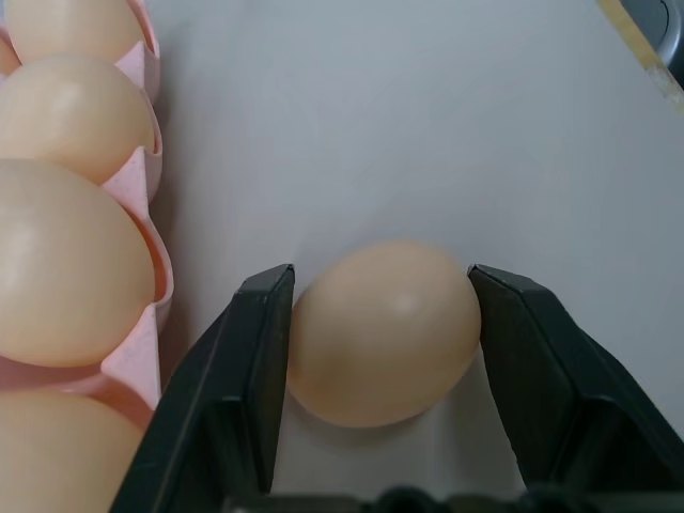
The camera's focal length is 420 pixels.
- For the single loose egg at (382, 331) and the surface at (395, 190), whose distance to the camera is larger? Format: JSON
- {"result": "surface at (395, 190)"}
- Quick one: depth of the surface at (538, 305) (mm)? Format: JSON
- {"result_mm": 74}
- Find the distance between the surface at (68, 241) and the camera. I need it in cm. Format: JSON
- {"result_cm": 8}
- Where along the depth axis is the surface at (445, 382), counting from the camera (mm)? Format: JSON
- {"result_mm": 87}
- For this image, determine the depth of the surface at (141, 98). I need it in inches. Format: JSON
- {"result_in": 4}
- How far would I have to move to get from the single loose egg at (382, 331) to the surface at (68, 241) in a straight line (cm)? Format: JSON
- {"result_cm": 6}
